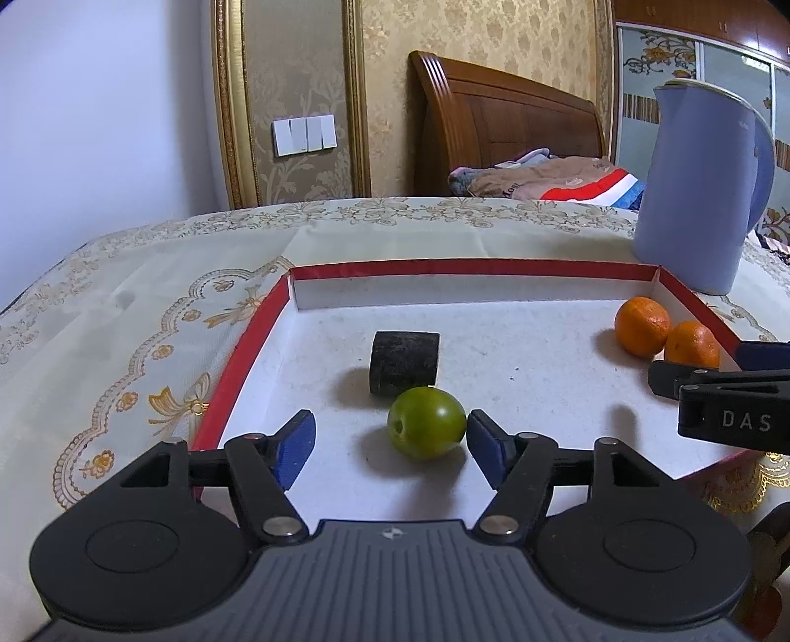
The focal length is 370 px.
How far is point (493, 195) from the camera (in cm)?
96.3
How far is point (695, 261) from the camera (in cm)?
29.3
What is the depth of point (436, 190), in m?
1.11
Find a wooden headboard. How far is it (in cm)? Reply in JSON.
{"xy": [487, 116], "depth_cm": 115.6}
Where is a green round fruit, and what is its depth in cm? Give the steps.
Position in the image: (426, 420)
Opposite edges: (426, 386), (426, 459)
Size in the image = 459 - 386 = 73 px
Real size ~ 3.0 cm
Distance = focal length * real size / size in the image = 370 * 3.0 / 73 = 15.2 cm
